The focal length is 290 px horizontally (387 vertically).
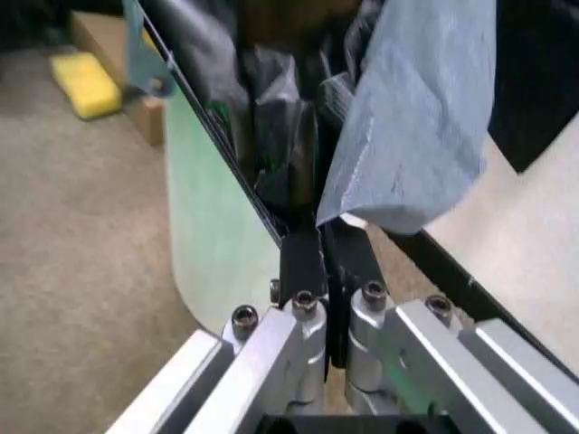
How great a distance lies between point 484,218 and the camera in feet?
1.436

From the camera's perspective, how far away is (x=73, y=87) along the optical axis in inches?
18.72

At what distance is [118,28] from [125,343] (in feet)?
1.485

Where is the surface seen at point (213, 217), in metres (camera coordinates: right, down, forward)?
(-0.061, -0.001, 0.249)

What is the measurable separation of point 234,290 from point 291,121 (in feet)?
0.625

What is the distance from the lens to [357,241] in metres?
0.114

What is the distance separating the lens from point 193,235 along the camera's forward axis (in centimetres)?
28.3

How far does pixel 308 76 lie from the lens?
12.4 cm

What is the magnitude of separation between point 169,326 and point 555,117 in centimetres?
44.9

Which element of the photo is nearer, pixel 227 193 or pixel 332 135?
pixel 332 135

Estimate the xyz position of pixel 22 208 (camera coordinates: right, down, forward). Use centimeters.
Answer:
(-33.3, -1.0, 36.7)

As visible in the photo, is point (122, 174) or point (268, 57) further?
point (122, 174)

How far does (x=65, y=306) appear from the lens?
12.68 inches

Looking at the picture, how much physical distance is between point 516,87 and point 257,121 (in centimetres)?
34.2

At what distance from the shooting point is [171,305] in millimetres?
359

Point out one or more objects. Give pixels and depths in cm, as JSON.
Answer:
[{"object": "bin", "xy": [217, 243], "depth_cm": 26.3}]

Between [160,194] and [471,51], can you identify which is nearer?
[471,51]

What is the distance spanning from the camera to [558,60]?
0.948 feet
